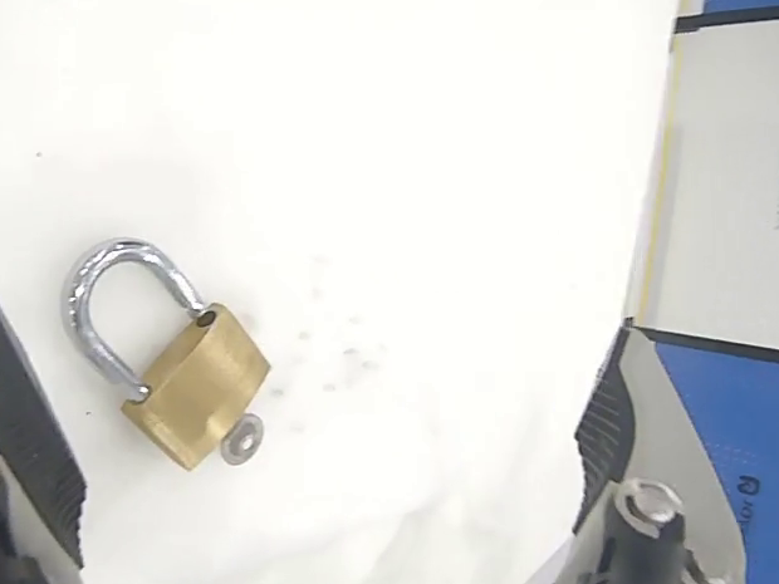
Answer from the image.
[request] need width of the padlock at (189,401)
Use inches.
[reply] 1.6 inches
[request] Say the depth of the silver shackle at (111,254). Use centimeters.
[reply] 16.8 centimeters
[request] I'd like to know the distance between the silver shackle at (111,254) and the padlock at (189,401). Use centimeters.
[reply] 5.1 centimeters
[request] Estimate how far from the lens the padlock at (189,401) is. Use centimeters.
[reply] 18.6 centimeters
